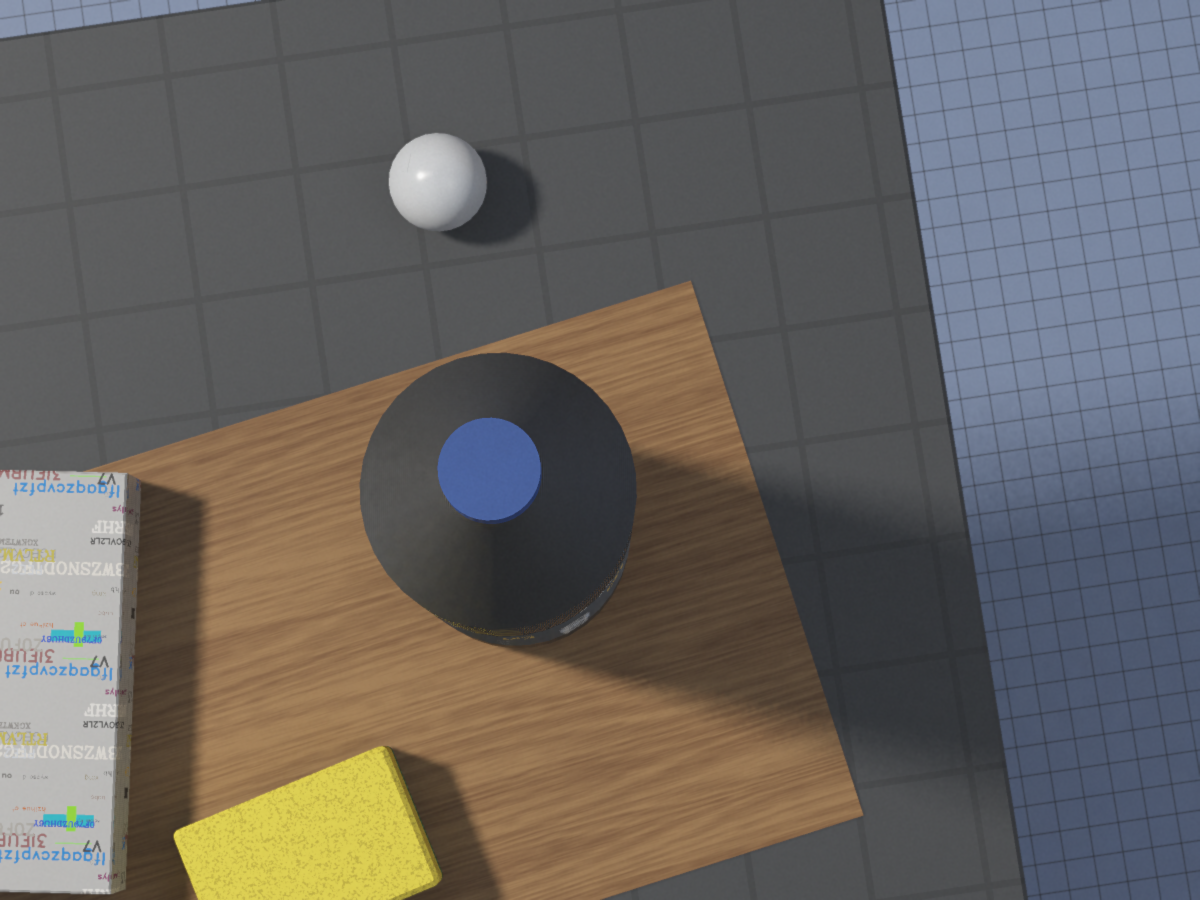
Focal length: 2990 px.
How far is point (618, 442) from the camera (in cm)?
94.2
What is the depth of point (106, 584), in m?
1.14
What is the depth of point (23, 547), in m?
1.14
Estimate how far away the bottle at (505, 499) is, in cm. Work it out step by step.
True size ≈ 8.7 cm
Edges: (360, 479), (633, 518)
Size in the image = √((633 - 360)² + (518 - 479)²) = 276 px
Depth = focal length · true size / size in the image = 2990 · 8.7 / 276 = 94.2 cm
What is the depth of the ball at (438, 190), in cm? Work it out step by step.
True size ≈ 3.8 cm
Edges: (438, 133), (438, 230)
Size in the image = 230 - 133 = 97 px
Depth = focal length · true size / size in the image = 2990 · 3.8 / 97 = 117.1 cm
